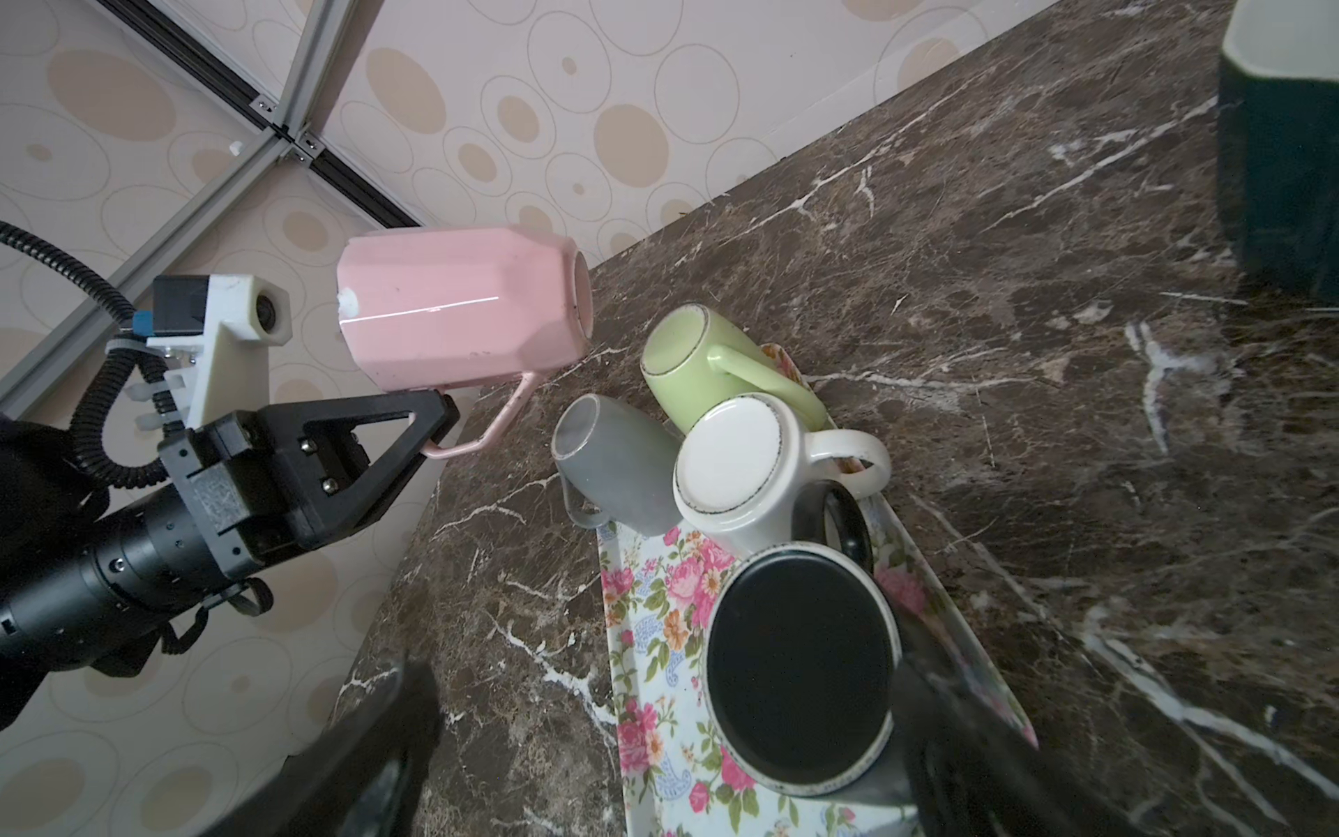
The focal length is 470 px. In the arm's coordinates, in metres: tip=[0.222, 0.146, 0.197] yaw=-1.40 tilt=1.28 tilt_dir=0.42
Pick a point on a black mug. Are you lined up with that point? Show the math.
Black mug: pixel (796, 653)
Spot straight below the gripper: (847, 742)
Error right in the image: about -0.013 m
Error up in the image: about 0.027 m
Image right, in the arm's axes = (cos(yaw), sin(yaw)) = (cos(-1.40), sin(-1.40)) = (0.170, -0.985)
Image up, in the arm's axes = (-sin(yaw), cos(yaw)) = (0.985, 0.170)
Move = error right * image right + error up * image up = -0.013 * (0.170, -0.985) + 0.027 * (0.985, 0.170) = (0.024, 0.017) m
Target = tip + move = (0.222, 0.146) + (0.024, 0.017) = (0.246, 0.163) m
Distance to move = sqrt(0.024^2 + 0.017^2) = 0.029 m
Lined up (within 0.02 m)? 0.029 >= 0.02, so no
